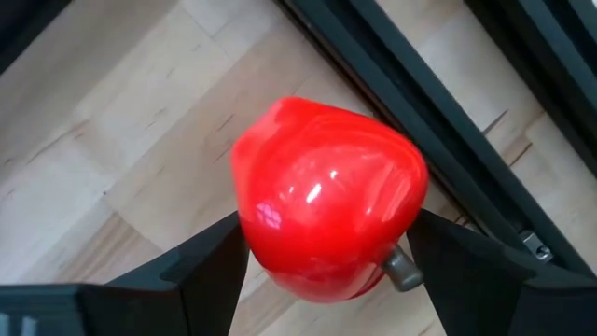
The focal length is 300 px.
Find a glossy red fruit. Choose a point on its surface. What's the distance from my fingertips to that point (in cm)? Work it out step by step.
Where the fingertips would meet: pixel (333, 221), depth: about 10.9 cm
Glossy red fruit: pixel (330, 172), depth: about 7.8 cm
Forward = object depth - fingertip depth = 7.8 - 10.9 = -3.1 cm
Right of the fingertips: about -0.4 cm
Down from the fingertips: about -1.8 cm
Straight-line distance = sqrt(forward^2 + right^2 + down^2) = sqrt((-3.1)^2 + (-0.4)^2 + (-1.8)^2) = 3.6 cm
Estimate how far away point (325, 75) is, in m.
0.119
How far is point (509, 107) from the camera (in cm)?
12.6
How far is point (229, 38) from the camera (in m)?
0.113
